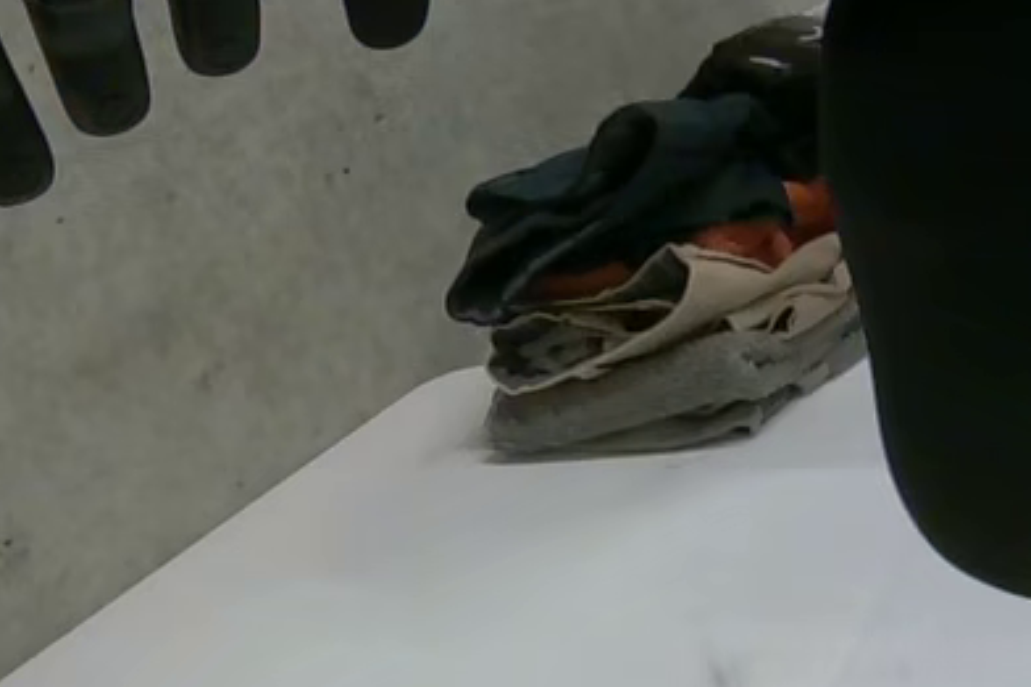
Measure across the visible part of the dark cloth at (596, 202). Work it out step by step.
True span: about 18.6 cm
Opposite edges: (471, 247), (763, 143)
Span in pixels = sqrt((763 - 471)^2 + (247 - 143)^2) = 310 px
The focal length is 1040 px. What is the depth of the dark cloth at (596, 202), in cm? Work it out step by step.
Depth = focal length * true span / span in pixels = 1040 * 18.6 / 310 = 62.4 cm
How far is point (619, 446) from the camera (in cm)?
61.8
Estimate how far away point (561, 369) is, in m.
0.619
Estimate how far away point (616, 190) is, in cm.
60.6
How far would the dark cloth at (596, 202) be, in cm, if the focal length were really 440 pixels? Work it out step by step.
Depth = focal length * true span / span in pixels = 440 * 18.6 / 310 = 26.4 cm
